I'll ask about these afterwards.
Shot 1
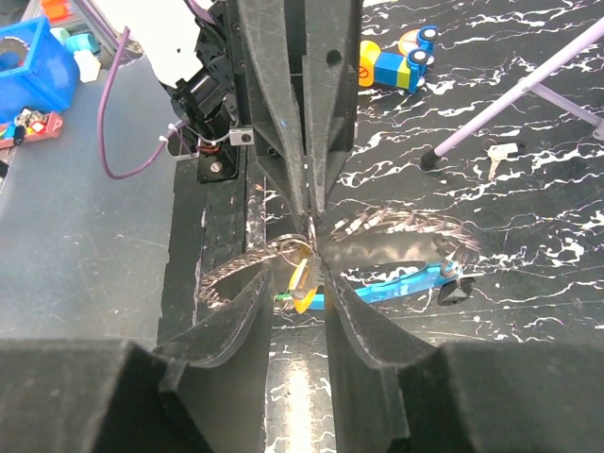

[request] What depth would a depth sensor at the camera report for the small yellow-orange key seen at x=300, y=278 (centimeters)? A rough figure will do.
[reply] The depth is 18 cm.
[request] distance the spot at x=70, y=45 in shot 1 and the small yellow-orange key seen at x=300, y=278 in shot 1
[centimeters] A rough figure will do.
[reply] Straight line: 90 cm.
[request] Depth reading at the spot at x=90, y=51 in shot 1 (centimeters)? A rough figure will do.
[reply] The camera is 80 cm from the spot at x=90, y=51 in shot 1.
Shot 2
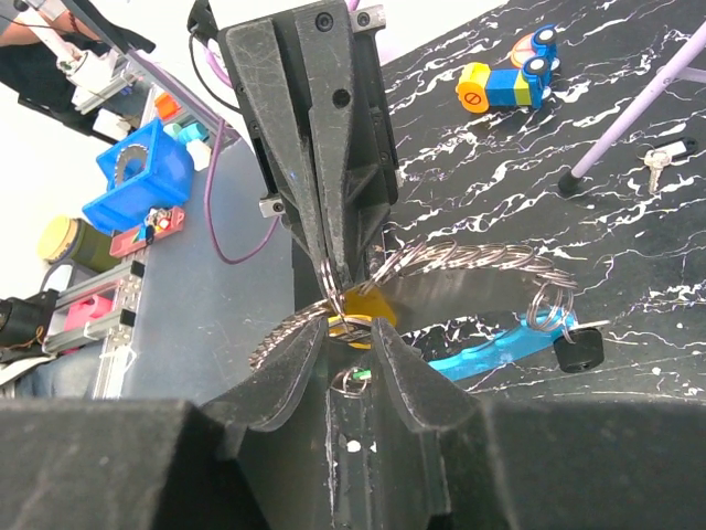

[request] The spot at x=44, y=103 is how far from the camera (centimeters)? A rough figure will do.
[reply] It's roughly 149 cm from the lens.
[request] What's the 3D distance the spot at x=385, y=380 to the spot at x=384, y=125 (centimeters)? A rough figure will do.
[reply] Around 16 cm.
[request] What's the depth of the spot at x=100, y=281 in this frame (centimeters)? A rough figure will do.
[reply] I'd estimate 93 cm.
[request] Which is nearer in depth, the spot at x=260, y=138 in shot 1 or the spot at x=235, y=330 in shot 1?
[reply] That would be the spot at x=235, y=330 in shot 1.
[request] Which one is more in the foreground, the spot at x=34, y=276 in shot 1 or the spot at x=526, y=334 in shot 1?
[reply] That would be the spot at x=526, y=334 in shot 1.
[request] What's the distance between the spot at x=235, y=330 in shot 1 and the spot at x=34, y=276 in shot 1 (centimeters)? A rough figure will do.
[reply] Around 67 cm.
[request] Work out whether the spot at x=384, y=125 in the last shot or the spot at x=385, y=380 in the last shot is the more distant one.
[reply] The spot at x=384, y=125 in the last shot sits farther back.
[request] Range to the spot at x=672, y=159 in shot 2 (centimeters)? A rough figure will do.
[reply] The camera is 46 cm from the spot at x=672, y=159 in shot 2.
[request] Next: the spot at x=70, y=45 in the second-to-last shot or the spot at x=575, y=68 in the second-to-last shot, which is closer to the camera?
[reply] Pretty sure it's the spot at x=575, y=68 in the second-to-last shot.
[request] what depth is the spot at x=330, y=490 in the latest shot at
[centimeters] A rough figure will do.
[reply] The spot at x=330, y=490 in the latest shot sits about 51 cm away.
